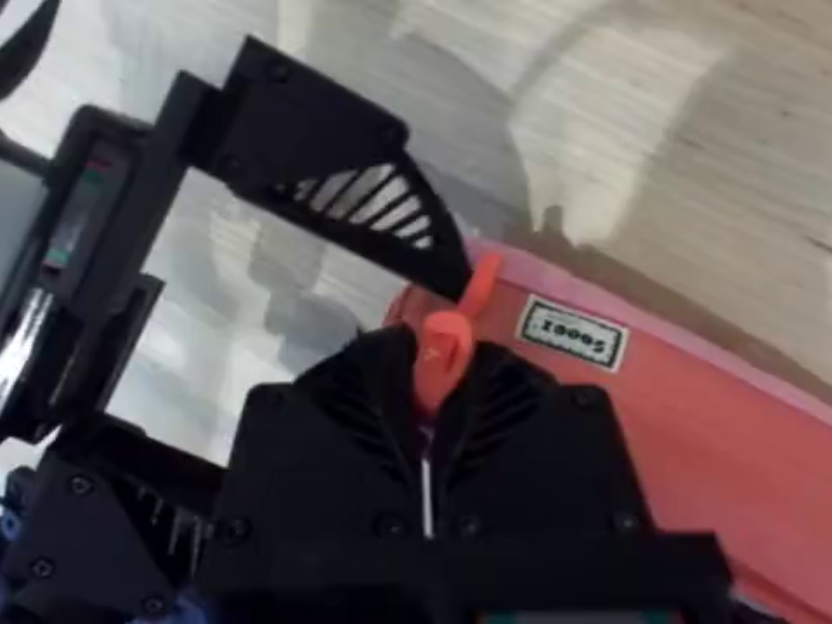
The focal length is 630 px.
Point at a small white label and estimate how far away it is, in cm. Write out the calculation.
Position in the image: (586, 337)
Edge pixels: (522, 314), (623, 351)
Span in the image = sqrt((623 - 522)^2 + (351 - 314)^2) = 108 px
Physical span: about 3.7 cm
Distance from the camera = focal length * physical span / span in the image = 630 * 3.7 / 108 = 21.6 cm
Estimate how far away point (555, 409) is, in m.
0.16
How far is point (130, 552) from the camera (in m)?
0.20
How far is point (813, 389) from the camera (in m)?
0.25
